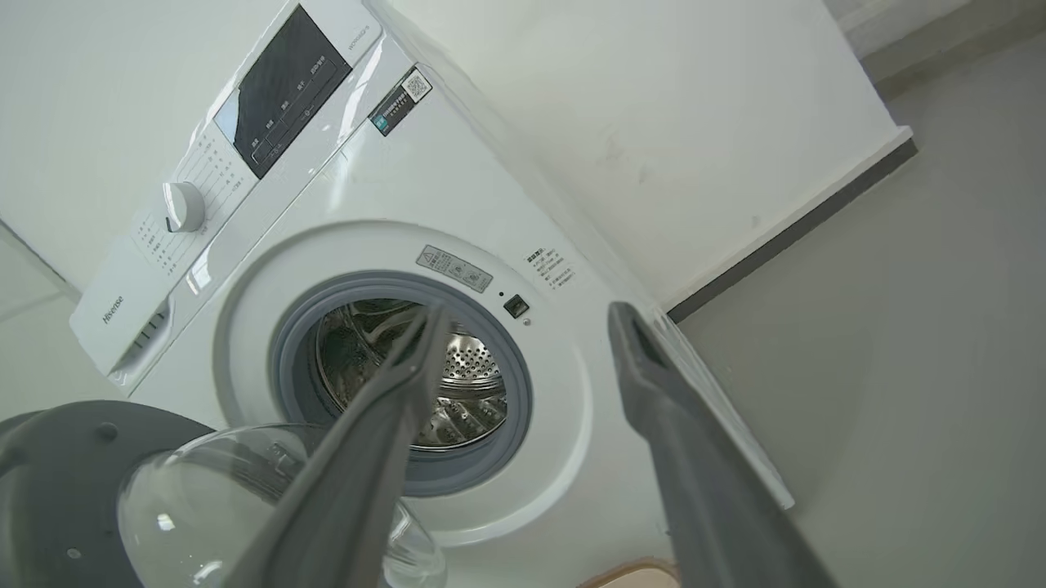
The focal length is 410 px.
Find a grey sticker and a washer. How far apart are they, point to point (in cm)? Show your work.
Grey sticker: at (437, 260), depth ≈ 45.1 cm
Washer: at (354, 207), depth ≈ 41.6 cm
Difference in the image plane ≈ 9.4 cm
Depth difference = 45.1 − 41.6 = 3.5 cm
Distance = √(difference in the image plane² + depth difference²) = √(9.4² + 3.5²) = 10.0 cm
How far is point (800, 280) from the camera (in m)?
0.88
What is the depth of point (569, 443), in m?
0.53
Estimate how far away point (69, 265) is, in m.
1.15
